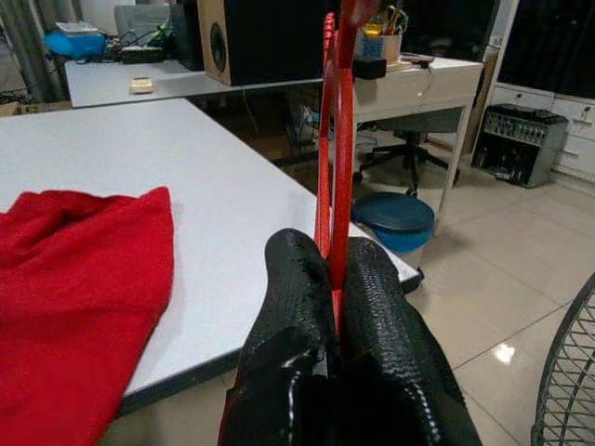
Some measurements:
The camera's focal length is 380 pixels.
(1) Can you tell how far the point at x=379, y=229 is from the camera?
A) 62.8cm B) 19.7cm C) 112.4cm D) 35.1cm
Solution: C)
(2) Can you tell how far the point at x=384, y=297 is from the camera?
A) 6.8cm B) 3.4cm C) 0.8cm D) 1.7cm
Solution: A)
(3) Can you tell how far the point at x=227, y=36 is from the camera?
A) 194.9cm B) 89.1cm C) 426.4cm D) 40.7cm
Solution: B)
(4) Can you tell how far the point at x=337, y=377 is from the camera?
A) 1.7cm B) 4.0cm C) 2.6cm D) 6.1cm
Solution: D)
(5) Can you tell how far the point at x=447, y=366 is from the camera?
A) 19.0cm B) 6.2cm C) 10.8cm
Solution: B)
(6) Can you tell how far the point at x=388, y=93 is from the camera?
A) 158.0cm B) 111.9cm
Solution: B)
